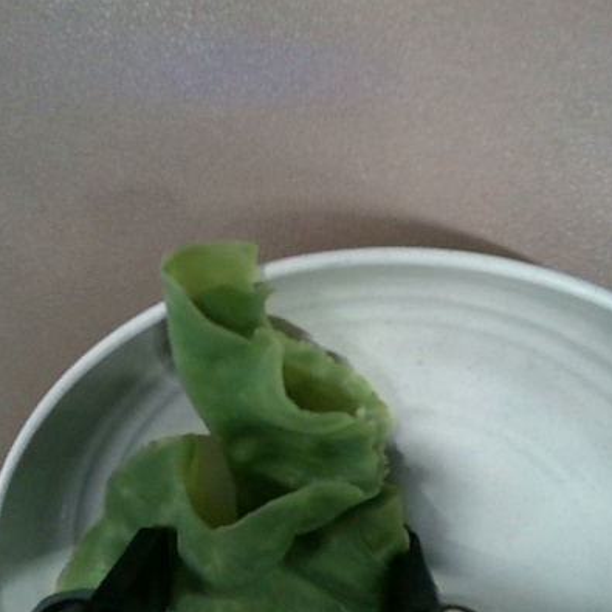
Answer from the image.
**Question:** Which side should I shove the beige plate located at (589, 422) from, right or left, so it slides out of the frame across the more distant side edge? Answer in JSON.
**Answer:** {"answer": "right"}

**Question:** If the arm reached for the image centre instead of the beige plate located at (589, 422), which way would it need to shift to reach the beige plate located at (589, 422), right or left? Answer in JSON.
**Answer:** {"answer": "right"}

